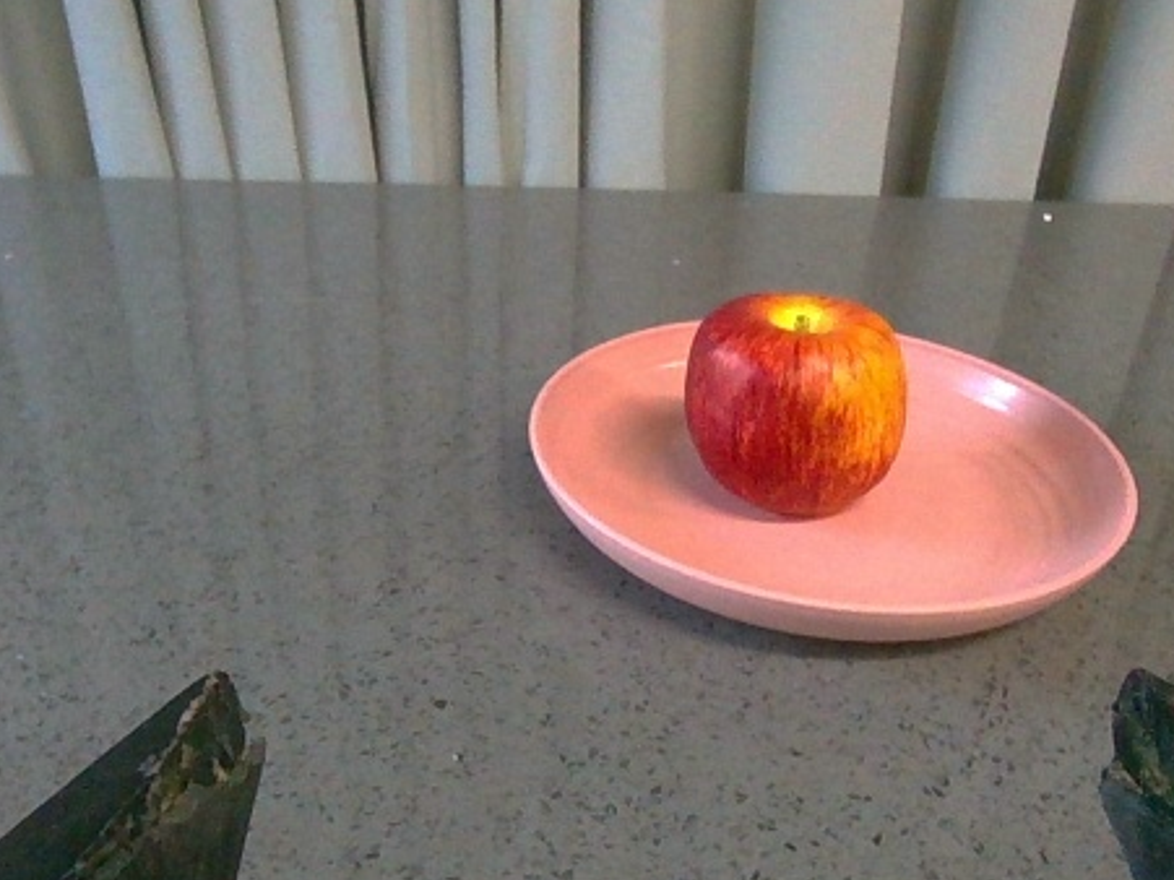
To get to the plate located at x=1003, y=503 in this view, which way must the apple slide, left or right? Answer: right
From what you can see, is the apple narrow enough to fit between fingers opened to 10 centimeters? Answer: yes
